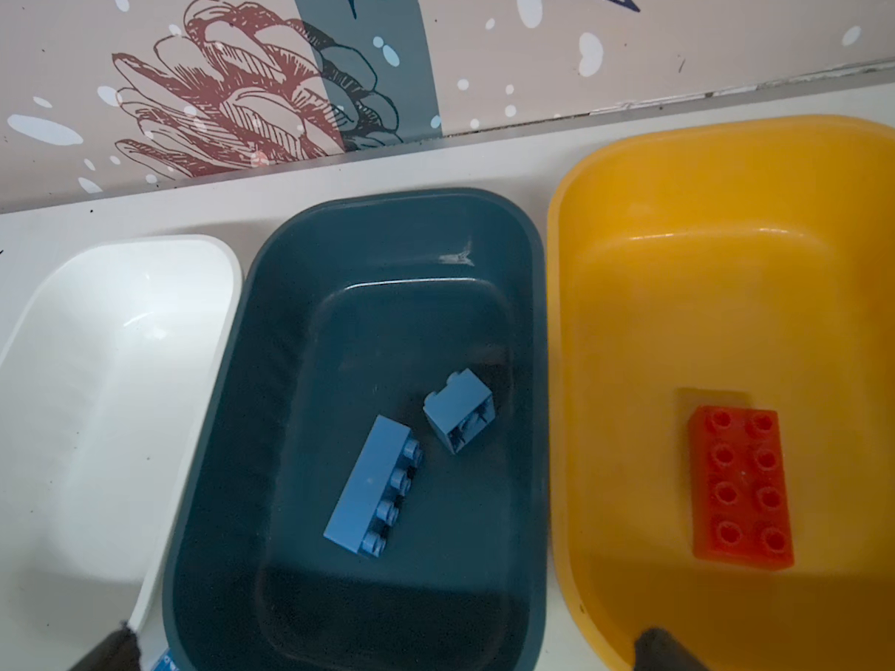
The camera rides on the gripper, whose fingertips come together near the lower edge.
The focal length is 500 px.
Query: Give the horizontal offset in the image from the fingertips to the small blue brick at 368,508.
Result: 0.3 inches to the left
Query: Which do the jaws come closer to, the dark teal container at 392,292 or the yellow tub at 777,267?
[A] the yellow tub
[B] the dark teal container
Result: [B]
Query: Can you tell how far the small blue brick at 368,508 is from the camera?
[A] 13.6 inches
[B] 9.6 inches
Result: [B]
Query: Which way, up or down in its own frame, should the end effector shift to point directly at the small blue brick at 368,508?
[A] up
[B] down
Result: [B]
